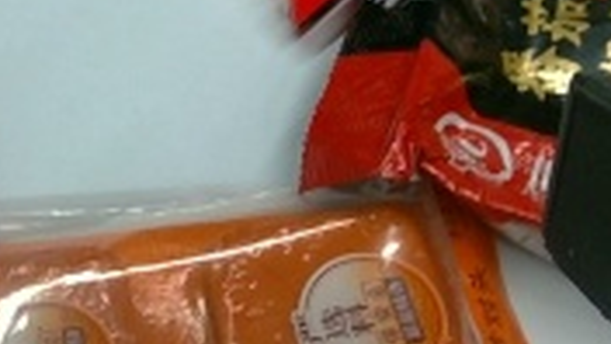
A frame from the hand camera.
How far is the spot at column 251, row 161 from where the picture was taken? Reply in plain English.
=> The depth of the spot at column 251, row 161 is 23.5 cm.
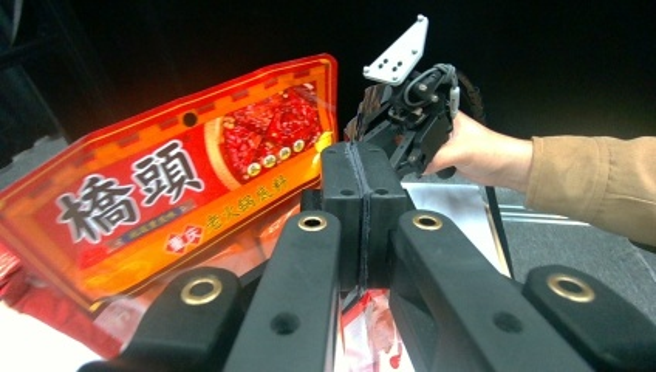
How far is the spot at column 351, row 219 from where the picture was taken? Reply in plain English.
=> The depth of the spot at column 351, row 219 is 9.0 cm.
